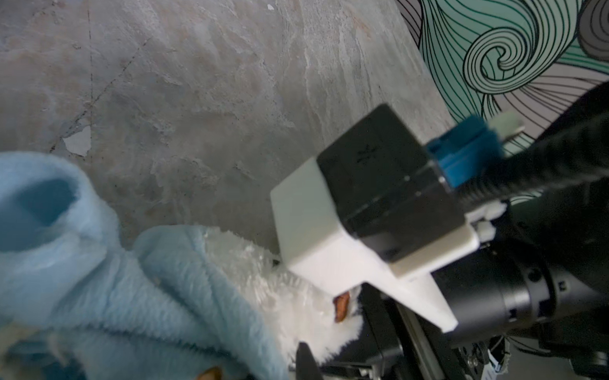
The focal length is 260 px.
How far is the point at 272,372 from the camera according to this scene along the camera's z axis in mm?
69

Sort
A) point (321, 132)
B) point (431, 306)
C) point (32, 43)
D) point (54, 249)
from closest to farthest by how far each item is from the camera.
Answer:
point (54, 249), point (431, 306), point (32, 43), point (321, 132)

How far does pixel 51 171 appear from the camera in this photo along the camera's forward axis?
69 millimetres

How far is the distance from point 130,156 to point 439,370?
0.218 metres

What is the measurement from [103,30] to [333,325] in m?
0.251

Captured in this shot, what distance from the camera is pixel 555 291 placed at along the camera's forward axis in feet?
0.404

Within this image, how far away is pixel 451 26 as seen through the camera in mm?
552

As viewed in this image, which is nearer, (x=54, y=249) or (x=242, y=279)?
(x=54, y=249)

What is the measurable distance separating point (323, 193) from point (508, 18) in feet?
2.043

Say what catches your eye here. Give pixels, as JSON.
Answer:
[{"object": "light blue garment", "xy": [110, 283]}]

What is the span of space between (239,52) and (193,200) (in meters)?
0.153

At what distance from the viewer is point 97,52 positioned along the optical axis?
0.187 metres

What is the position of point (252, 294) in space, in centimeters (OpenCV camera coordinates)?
(-2.1, 3.9, 10.3)

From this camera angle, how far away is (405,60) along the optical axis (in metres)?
0.487

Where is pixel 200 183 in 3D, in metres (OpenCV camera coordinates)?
(-0.087, -0.005, 0.211)

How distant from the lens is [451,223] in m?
0.072

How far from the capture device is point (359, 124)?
77mm

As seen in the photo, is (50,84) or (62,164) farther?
(50,84)
